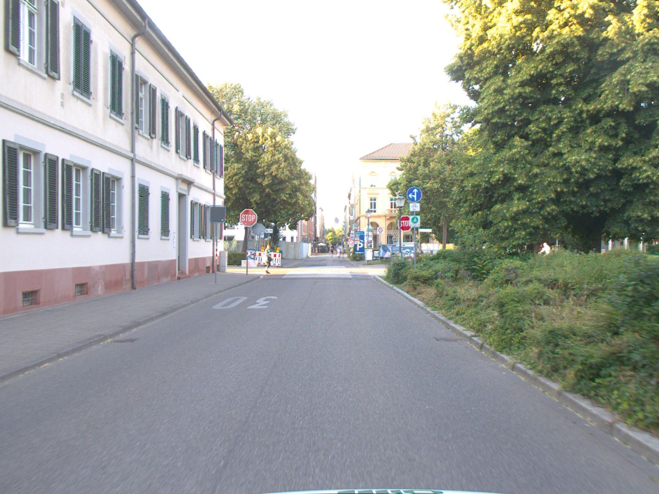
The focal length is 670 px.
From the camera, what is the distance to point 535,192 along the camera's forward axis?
24222 mm

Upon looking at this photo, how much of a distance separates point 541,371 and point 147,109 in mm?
18991

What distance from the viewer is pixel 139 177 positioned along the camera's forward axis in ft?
73.2

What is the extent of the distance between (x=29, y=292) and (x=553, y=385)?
443 inches

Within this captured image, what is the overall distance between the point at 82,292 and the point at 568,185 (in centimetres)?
1698

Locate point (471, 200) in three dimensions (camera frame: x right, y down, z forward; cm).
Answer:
(570, -178, 2654)

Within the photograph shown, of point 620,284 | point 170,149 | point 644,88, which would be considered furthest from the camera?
point 170,149

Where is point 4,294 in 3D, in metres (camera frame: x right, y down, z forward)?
(-6.35, 0.89, 13.28)

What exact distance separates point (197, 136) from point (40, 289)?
18.0 m

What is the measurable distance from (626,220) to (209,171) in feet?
67.0

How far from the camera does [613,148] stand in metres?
23.9

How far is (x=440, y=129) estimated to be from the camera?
67377 millimetres

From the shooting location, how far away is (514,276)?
54.4ft

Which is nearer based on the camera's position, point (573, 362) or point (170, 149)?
point (573, 362)

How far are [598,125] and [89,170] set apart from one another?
691 inches

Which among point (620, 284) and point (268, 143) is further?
point (268, 143)

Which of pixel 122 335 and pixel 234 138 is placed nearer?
pixel 122 335

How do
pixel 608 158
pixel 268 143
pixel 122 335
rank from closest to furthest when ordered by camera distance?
pixel 122 335
pixel 608 158
pixel 268 143

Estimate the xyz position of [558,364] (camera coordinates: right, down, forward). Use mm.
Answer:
(2607, 1274, 7488)

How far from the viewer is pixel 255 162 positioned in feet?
191

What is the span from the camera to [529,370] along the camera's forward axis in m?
8.20

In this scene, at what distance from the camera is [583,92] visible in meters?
25.3

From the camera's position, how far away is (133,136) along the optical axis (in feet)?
70.6
